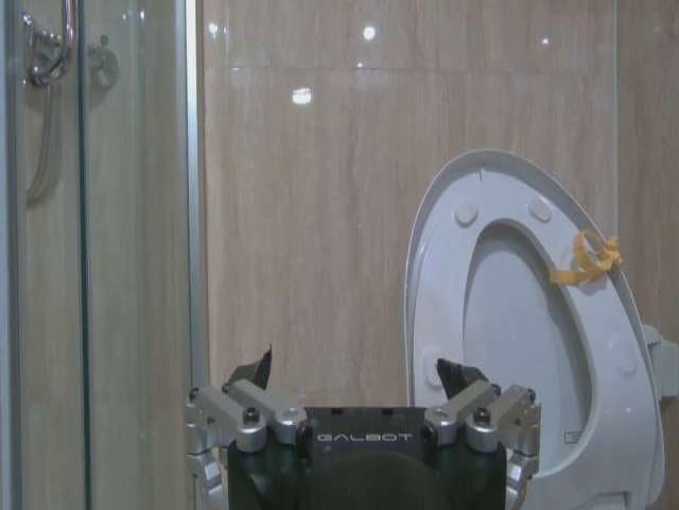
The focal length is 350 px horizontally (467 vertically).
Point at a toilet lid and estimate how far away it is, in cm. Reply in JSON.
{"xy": [495, 222], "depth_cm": 58.6}
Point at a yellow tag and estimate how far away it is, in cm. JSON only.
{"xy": [595, 265], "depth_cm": 55.1}
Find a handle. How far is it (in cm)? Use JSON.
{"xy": [44, 74], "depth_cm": 39.1}
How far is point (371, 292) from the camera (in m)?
0.831
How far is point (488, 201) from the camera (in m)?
0.601
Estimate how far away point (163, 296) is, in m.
0.656
